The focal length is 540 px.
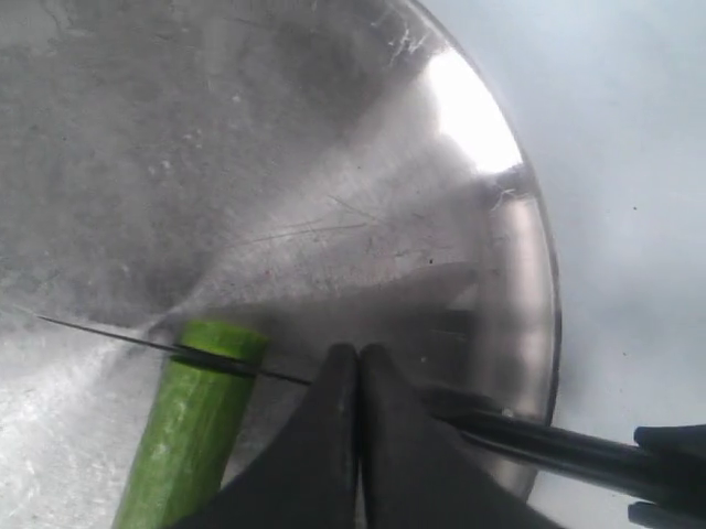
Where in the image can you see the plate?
(474, 121)

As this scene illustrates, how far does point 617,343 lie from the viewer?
21.4 cm

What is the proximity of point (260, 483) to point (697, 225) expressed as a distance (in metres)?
0.231

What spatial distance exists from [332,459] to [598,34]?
0.224 meters

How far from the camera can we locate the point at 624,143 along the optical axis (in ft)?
0.750

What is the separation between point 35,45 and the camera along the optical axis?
0.530ft

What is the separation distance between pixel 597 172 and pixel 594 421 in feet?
0.321

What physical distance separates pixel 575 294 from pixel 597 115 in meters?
0.076

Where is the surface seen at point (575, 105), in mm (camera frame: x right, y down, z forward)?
(92, -55, 225)

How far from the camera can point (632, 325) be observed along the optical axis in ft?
0.713

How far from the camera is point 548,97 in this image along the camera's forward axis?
8.76 inches

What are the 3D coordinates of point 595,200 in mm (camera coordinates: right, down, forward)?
(99, -16, 221)

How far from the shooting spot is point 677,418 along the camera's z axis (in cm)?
21.7

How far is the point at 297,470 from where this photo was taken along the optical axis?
0.072 m

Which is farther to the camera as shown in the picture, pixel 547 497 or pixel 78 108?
pixel 547 497

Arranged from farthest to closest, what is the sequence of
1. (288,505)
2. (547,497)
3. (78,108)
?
(547,497) > (78,108) > (288,505)

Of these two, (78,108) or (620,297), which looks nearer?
(78,108)

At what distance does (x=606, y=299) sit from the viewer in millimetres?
216
